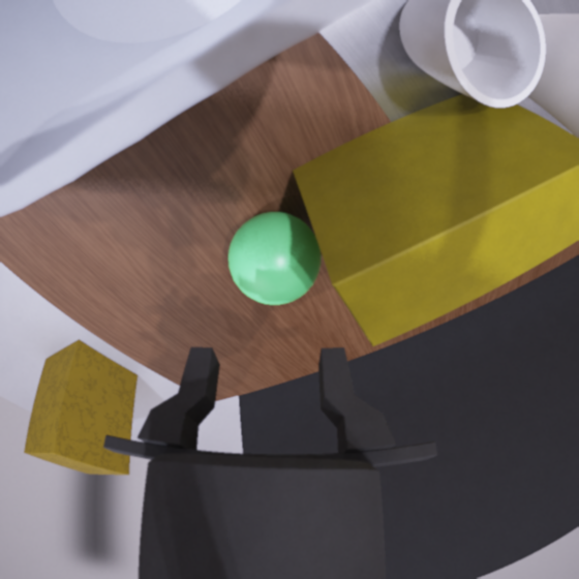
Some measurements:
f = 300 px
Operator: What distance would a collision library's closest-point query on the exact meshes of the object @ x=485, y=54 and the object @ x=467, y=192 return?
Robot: approximately 9 mm
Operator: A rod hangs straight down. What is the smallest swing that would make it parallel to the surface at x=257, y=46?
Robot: approximately 90°
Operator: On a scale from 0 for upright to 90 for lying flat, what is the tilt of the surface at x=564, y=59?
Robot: approximately 11°
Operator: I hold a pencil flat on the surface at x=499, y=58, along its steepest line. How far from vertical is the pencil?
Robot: approximately 6°
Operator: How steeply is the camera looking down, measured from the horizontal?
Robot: approximately 42°
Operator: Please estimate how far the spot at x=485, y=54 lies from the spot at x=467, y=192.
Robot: approximately 109 mm
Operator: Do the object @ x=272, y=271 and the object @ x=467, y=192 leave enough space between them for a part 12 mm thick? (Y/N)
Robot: N
